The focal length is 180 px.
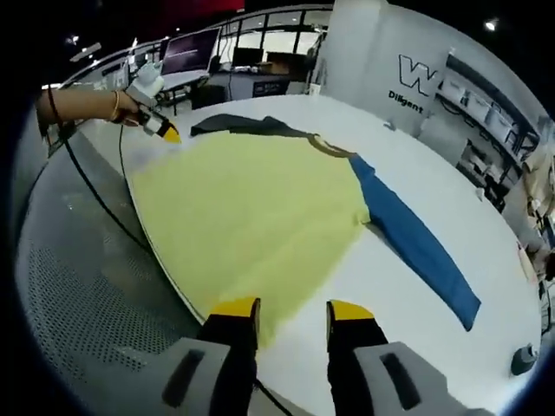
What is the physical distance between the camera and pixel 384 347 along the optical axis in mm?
53

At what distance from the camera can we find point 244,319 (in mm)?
78

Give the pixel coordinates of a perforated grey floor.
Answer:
(79,287)

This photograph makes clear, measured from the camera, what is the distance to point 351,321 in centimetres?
7.8

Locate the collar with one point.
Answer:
(325, 146)

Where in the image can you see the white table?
(416, 302)

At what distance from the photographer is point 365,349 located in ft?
0.175

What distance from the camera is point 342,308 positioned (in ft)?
0.294
